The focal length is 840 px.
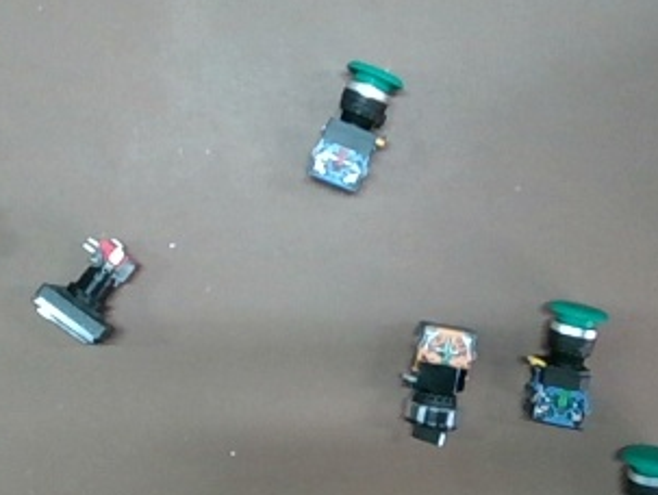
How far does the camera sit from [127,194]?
0.55 meters

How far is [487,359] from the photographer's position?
0.56m

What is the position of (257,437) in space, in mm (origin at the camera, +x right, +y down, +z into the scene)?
(-48, 127, 556)

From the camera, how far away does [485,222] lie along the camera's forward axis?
0.55 m

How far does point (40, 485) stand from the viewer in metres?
0.55

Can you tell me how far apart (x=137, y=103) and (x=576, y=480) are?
38.3 centimetres

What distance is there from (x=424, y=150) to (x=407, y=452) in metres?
0.20

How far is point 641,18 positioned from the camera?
0.55m

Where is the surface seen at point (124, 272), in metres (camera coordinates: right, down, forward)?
(-0.132, 0.016, 0.539)

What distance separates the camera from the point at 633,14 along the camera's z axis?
552mm

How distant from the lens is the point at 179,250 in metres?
0.55

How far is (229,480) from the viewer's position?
557 mm

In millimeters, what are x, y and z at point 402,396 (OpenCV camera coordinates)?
(48, 99, 557)

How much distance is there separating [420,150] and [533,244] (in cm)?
9.6

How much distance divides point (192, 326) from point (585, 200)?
270 millimetres

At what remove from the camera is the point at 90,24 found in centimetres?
54.5

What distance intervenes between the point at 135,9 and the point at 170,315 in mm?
201

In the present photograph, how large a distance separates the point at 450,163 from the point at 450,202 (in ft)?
0.08
